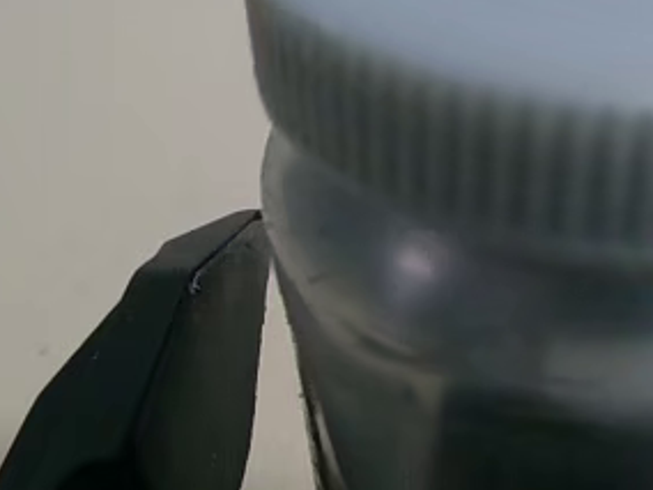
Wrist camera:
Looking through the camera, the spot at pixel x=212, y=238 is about 0.11 m away.
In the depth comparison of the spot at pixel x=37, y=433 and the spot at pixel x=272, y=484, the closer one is the spot at pixel x=37, y=433.
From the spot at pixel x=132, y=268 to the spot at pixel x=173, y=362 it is 0.12 m.
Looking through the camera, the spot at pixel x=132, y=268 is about 0.21 m away.
